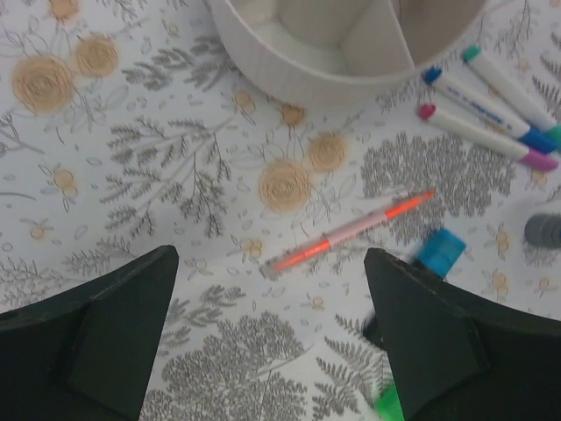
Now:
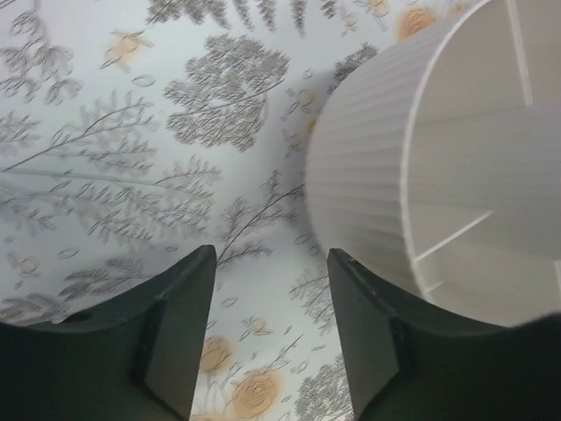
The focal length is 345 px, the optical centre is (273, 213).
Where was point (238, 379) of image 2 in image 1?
[313, 136]
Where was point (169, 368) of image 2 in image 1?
on the gripper
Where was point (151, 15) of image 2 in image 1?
out of view
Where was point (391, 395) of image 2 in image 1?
on the gripper
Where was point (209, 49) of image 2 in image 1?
out of view
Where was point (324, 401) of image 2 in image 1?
[387, 173]
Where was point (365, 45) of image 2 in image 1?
out of view
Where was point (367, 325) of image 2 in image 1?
on the gripper
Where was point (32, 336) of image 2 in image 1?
on the gripper
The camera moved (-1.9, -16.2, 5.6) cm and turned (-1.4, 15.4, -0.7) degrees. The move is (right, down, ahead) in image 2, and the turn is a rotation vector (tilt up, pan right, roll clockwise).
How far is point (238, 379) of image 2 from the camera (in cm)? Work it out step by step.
In image 1: (313, 136)
Lens distortion: small
Corrected for the turn = (313, 136) rotated by (1.4, -15.4, 0.7) degrees = (221, 127)
Disparity in y = 127 − 379 = -252 px
Pixels from centre = 127 − 213 = -86 px
Depth = (focal length × move down − pixels from centre × move ahead) / disparity = (345 × (-16.2) − (-86) × 5.6) / (-252) = (-5589 − (-481.6)) / (-252) = -5107.4 / (-252) = 20.3 cm
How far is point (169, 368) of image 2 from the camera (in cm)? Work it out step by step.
In image 1: it moves with the camera, so can't triangulate
Depth ≈ 9.0 cm
